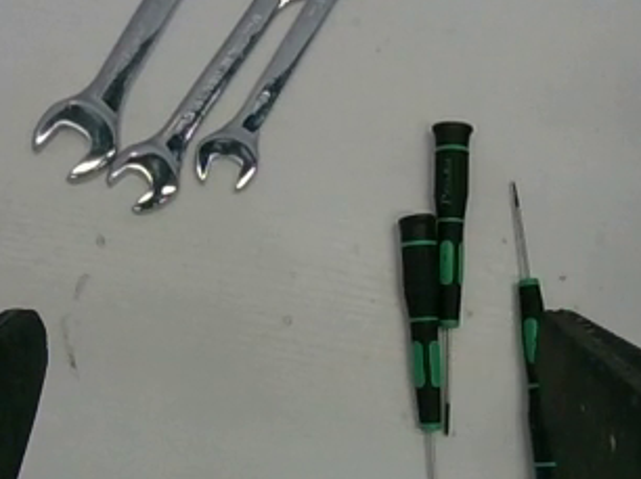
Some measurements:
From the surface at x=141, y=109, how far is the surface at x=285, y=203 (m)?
Roughly 0.08 metres.

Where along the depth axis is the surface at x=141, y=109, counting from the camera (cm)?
Roughly 39 centimetres.

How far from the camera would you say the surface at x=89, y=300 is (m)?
Roughly 0.36 metres.

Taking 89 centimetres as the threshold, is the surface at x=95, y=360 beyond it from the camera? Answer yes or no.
No.

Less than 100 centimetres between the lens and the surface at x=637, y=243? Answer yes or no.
Yes.

